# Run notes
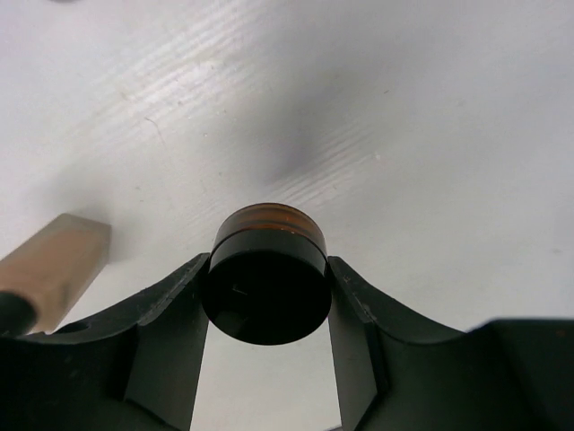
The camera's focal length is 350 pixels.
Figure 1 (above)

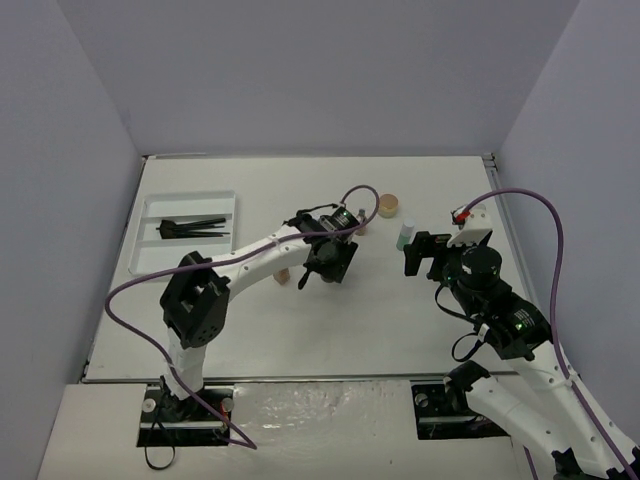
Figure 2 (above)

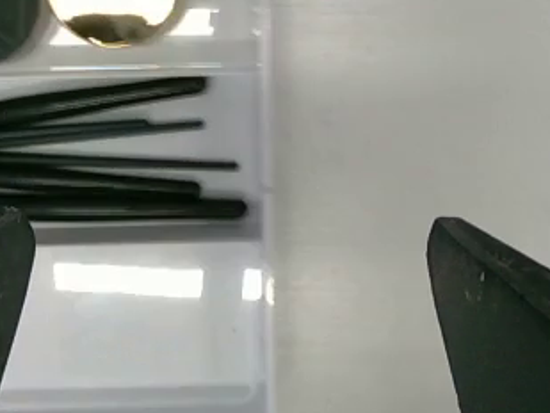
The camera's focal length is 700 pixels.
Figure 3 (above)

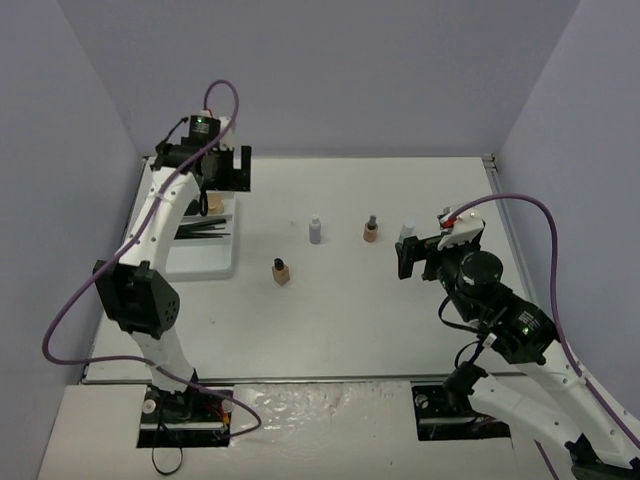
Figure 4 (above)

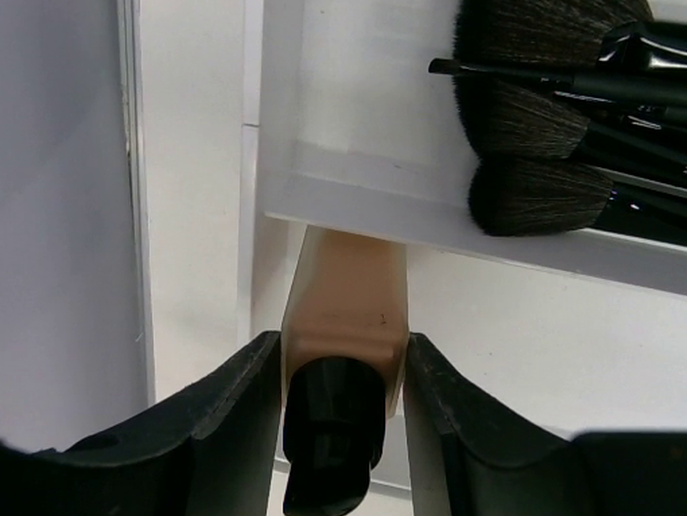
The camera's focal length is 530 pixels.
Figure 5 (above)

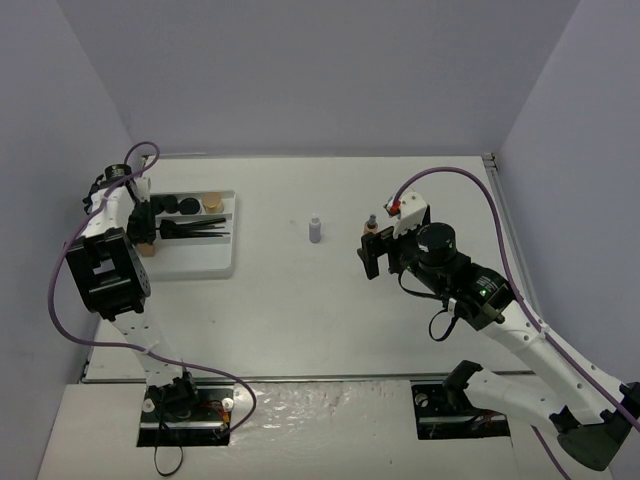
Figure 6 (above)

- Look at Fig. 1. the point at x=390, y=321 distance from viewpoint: 8cm
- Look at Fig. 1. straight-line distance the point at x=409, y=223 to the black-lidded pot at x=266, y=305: 13cm
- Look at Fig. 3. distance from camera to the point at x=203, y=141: 34cm
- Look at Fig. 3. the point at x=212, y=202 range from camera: 35cm
